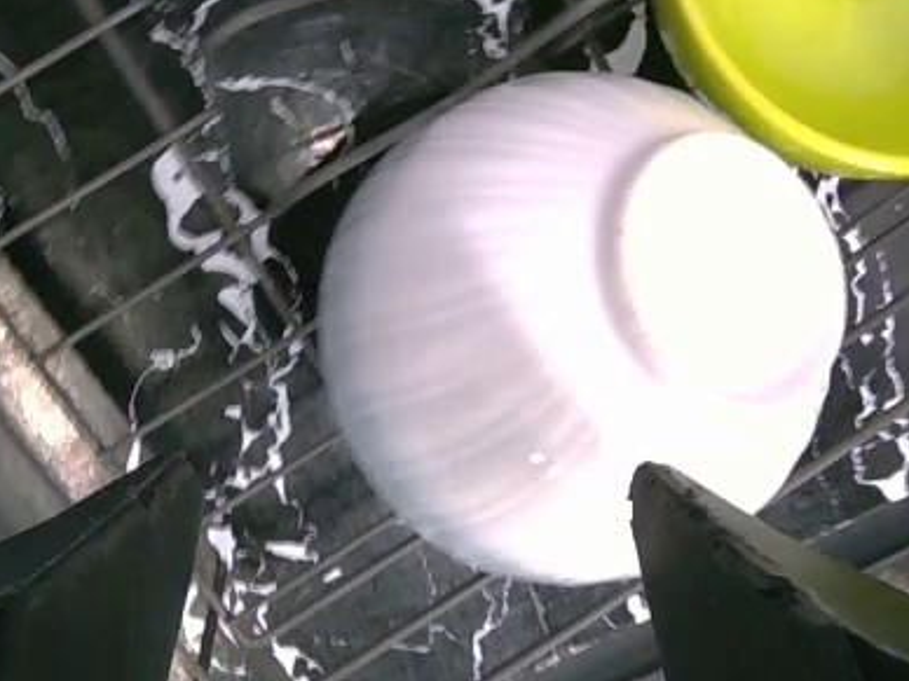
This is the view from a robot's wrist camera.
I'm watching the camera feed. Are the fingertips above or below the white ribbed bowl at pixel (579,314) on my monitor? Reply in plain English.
In the photo, the fingertips are below the white ribbed bowl at pixel (579,314).

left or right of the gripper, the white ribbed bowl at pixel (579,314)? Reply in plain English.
Relative to the gripper, the white ribbed bowl is on the right.

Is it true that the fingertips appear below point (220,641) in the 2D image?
No.

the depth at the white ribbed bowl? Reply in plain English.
In camera coordinates, the white ribbed bowl has a depth of 0.16 meters.

